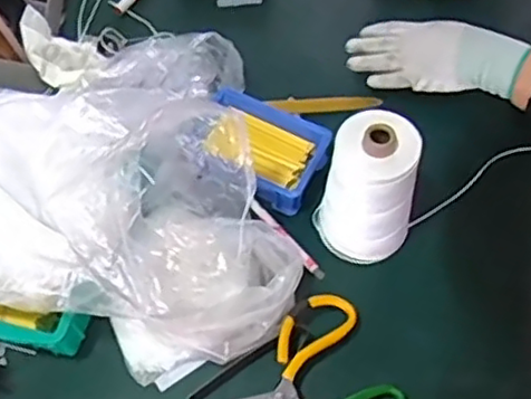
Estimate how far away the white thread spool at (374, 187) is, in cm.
72.4
